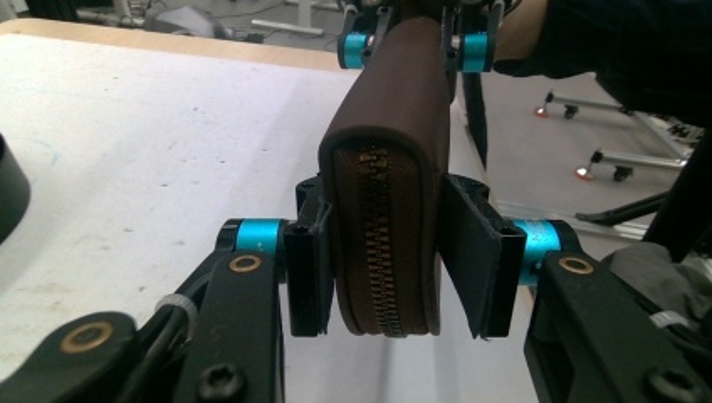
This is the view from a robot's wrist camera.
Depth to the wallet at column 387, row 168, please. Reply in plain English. The distance from the camera to the wallet at column 387, row 168 is 84 millimeters.
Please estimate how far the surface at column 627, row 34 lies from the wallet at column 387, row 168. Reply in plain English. The surface at column 627, row 34 and the wallet at column 387, row 168 are 312 millimeters apart.
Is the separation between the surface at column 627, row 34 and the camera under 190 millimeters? no
